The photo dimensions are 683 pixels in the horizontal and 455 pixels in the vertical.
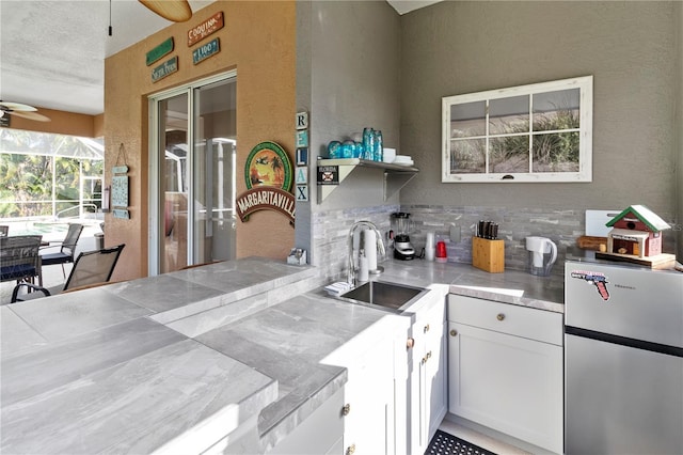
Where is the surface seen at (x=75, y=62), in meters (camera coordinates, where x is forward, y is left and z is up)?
(4.08, 3.15, 1.95)

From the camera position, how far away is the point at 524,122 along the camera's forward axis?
239 centimetres

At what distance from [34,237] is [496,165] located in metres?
4.36

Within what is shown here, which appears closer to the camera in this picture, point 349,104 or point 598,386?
point 598,386

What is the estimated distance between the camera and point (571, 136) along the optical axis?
2.24 meters

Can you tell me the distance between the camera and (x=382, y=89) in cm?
268

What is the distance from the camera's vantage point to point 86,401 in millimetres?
625

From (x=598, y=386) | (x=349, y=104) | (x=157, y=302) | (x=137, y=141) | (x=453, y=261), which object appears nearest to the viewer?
(x=157, y=302)

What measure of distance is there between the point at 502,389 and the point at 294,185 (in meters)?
1.66

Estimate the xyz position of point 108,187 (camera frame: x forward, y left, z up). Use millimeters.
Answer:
(4012, 2712, 465)

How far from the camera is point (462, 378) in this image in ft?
6.63

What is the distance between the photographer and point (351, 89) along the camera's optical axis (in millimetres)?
2305

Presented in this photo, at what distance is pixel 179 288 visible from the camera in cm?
148

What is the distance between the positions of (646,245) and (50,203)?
10.1m

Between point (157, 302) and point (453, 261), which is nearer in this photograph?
point (157, 302)

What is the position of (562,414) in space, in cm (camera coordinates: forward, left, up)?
(175, -112, -95)

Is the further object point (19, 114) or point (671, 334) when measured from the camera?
point (19, 114)

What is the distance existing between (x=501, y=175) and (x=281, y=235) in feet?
5.31

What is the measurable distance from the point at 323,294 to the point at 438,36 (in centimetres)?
224

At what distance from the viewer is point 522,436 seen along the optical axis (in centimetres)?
185

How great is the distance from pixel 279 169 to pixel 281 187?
0.38ft

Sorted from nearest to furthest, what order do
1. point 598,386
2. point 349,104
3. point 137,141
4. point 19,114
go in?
point 598,386
point 349,104
point 137,141
point 19,114

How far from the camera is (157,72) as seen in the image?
3.21 meters
